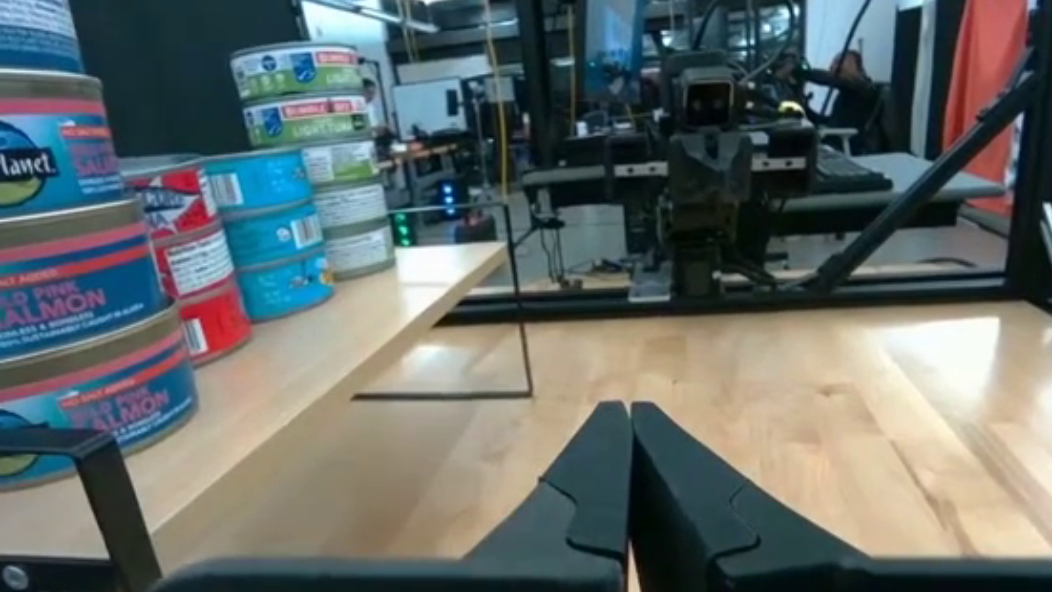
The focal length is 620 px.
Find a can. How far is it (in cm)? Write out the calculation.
Position in the image: (56, 281)
Edge pixels: (40, 215), (60, 343)
Apparent span = √((60 - 40)² + (343 - 215)²) = 130 px
Real span ≈ 4.2 cm
Distance from the camera = focal length × real span / apparent span = 620 × 4.2 / 130 = 20.0 cm
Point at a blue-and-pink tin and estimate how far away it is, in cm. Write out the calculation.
Position in the image: (254, 180)
Edge pixels: (254, 151), (262, 208)
Apparent span = √((262 - 254)² + (208 - 151)²) = 58 px
Real span ≈ 3.2 cm
Distance from the camera = focal length × real span / apparent span = 620 × 3.2 / 58 = 34.2 cm
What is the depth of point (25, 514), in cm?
19.3
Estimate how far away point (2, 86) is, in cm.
18.4
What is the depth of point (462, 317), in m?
0.851
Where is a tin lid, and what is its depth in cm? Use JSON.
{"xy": [21, 371], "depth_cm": 19.7}
